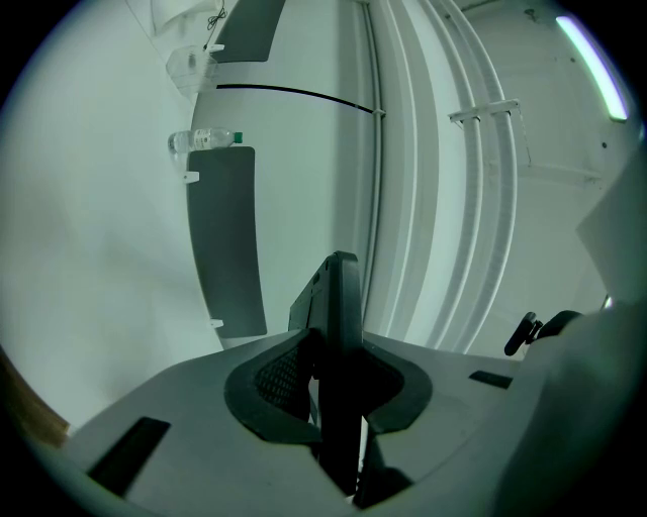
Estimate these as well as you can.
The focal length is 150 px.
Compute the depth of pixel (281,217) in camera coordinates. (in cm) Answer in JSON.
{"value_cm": 88.0}
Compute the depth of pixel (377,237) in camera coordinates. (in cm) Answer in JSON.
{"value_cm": 113.7}
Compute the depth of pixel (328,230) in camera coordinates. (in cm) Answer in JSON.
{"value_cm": 100.9}
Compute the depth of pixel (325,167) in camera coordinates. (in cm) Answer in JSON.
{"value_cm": 88.1}
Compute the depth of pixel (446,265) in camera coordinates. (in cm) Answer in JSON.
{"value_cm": 91.1}
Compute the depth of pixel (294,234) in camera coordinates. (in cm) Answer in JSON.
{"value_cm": 93.7}
